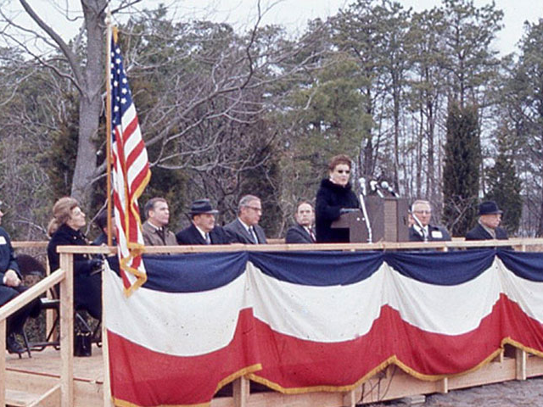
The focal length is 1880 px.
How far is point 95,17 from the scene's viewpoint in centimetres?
3467

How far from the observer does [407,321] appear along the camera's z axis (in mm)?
18303

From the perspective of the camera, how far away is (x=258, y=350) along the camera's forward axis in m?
15.9

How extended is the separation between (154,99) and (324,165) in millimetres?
27207

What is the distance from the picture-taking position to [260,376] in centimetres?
1591

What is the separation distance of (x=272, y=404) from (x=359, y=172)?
57.5 m

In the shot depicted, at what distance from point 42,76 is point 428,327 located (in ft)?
71.8

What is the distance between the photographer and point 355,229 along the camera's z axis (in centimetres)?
1830

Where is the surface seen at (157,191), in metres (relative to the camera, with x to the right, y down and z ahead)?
(-2.40, -0.26, 39.58)

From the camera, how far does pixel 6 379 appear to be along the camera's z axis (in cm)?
1683

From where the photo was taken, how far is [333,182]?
18769mm

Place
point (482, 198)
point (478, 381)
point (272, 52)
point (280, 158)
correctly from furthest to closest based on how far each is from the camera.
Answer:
point (482, 198), point (280, 158), point (272, 52), point (478, 381)

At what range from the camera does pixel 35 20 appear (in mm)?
34231

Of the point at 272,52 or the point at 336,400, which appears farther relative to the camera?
the point at 272,52

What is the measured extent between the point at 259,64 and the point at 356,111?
1310 inches

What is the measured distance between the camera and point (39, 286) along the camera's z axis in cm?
1507

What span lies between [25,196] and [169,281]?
43.5 m

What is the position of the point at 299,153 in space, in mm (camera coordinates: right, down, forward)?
(922, -1659, 62974)

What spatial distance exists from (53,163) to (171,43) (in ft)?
13.6

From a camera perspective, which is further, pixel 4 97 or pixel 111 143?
pixel 4 97

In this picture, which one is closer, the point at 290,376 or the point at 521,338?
the point at 290,376

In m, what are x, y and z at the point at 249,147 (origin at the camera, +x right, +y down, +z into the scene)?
(-0.54, -1.33, 44.97)

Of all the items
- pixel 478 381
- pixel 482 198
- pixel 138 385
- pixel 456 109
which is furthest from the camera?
pixel 482 198
